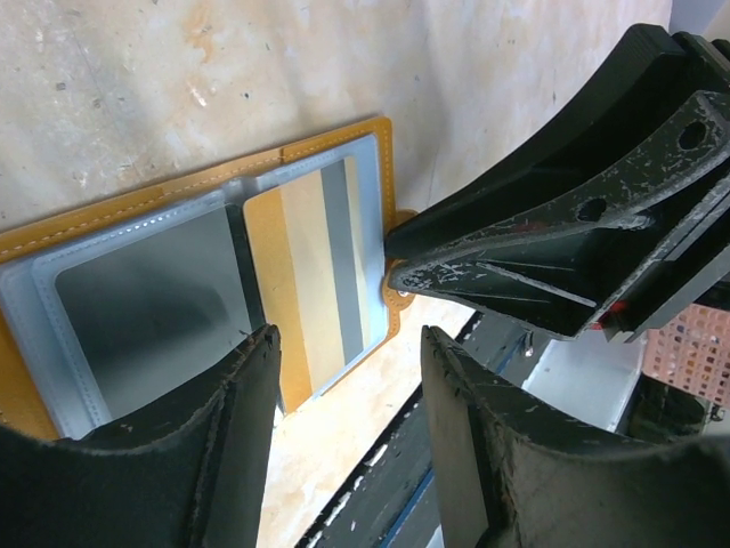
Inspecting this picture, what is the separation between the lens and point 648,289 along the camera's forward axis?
184mm

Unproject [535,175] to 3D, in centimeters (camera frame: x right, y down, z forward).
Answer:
(6.3, -3.7, 18.4)

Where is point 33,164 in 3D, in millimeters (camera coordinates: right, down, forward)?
(-77, -25, 111)

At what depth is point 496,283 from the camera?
0.198 m

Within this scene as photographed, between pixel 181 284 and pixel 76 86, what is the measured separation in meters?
0.057

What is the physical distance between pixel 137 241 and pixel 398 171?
0.122 meters

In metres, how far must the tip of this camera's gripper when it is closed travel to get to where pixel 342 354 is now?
0.062

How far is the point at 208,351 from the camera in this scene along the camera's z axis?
0.154 m

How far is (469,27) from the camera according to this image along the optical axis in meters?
0.233

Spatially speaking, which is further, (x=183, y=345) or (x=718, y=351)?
(x=718, y=351)

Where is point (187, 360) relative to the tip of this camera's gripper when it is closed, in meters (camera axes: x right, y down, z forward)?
(-0.049, 0.007, -0.001)

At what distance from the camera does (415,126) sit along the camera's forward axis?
0.220 metres

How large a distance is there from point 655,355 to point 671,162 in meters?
0.828

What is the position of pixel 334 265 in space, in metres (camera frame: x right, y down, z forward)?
(-0.012, -0.003, 0.190)

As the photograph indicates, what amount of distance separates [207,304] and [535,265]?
0.121m

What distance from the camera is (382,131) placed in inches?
7.80

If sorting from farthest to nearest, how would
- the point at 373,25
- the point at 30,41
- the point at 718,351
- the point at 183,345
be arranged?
1. the point at 718,351
2. the point at 373,25
3. the point at 183,345
4. the point at 30,41

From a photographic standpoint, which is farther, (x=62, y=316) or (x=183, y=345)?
(x=183, y=345)

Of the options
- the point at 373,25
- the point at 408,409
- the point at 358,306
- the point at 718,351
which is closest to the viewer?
the point at 373,25

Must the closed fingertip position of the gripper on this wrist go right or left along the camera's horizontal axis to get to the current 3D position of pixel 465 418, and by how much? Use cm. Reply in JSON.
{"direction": "right", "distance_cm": 2.3}

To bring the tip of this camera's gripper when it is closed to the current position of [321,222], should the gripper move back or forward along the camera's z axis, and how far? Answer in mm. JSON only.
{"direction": "forward", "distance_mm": 30}

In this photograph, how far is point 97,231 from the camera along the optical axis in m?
0.123

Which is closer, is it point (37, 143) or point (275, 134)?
point (37, 143)

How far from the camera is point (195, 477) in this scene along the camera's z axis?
0.067 metres

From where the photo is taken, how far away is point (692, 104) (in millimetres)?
140

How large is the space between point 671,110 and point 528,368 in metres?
0.278

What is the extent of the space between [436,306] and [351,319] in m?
0.082
